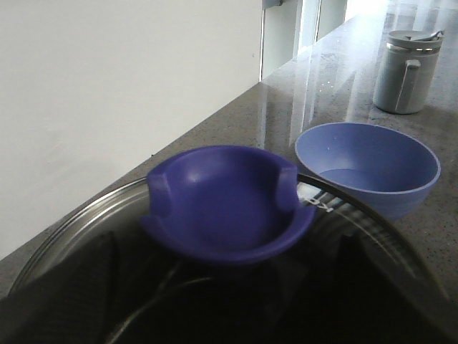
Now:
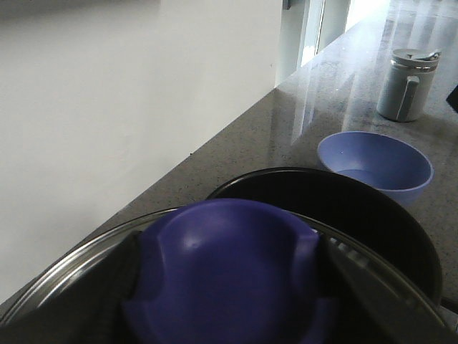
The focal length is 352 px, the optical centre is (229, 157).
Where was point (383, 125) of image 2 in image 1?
[380, 118]
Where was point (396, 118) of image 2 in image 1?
[395, 109]
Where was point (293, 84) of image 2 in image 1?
[280, 78]
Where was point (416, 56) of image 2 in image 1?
[416, 38]
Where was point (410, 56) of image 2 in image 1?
[409, 37]
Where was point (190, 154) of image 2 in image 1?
[151, 155]
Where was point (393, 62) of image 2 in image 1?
[389, 45]
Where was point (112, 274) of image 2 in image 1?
on the gripper
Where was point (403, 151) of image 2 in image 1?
[403, 145]
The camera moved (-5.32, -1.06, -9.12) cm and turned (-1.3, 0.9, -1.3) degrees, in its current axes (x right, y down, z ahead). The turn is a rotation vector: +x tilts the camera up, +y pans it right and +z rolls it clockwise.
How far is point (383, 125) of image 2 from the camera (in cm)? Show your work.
Match in image 1: (380, 118)
Lens distortion: small
Corrected for the turn = (380, 118) rotated by (1.3, -0.9, 1.3) degrees = (375, 114)
Shift in y = 114 - 125 = -11 px
Pixels from centre = 114 - 157 = -43 px
Depth = (focal length * move down - pixels from centre * move ahead) / shift = (352 * (-1.06) - (-43) * (-9.12)) / (-11) = (-373.12 - 392.16) / (-11) = -765.28 / (-11) = 69.6 cm
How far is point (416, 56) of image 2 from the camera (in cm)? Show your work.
Match in image 1: (416, 38)
Lens distortion: small
Corrected for the turn = (416, 38) rotated by (1.3, -0.9, 1.3) degrees = (413, 34)
Shift in y = 34 - 56 = -22 px
Pixels from centre = 34 - 157 = -123 px
Depth = (focal length * move down - pixels from centre * move ahead) / shift = (352 * (-1.06) - (-123) * (-9.12)) / (-22) = (-373.12 - 1121.76) / (-22) = -1494.88 / (-22) = 67.9 cm
